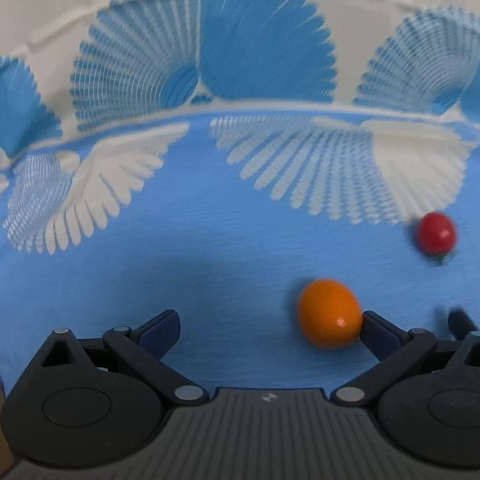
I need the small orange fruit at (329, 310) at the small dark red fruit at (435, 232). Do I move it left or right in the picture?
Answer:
right
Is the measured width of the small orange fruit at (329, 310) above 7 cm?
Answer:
no
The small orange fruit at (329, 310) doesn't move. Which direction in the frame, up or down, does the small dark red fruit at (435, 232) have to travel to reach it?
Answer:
down
